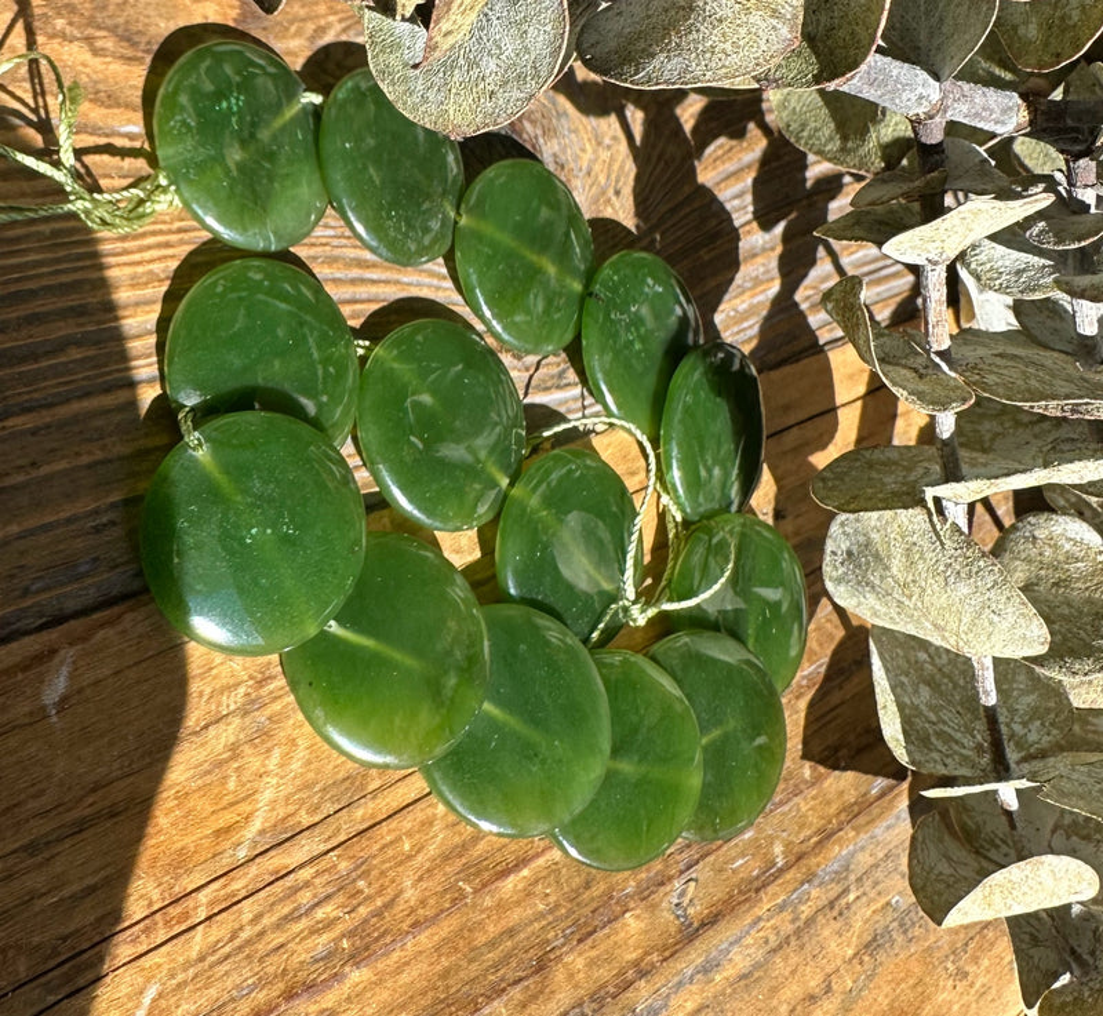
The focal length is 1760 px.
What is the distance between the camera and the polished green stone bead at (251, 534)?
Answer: 7.9 inches
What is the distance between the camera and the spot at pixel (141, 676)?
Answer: 8.3 inches
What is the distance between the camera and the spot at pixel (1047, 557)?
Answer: 9.4 inches
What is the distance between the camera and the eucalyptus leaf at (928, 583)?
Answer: 8.9 inches
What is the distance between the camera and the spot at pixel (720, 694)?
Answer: 9.3 inches
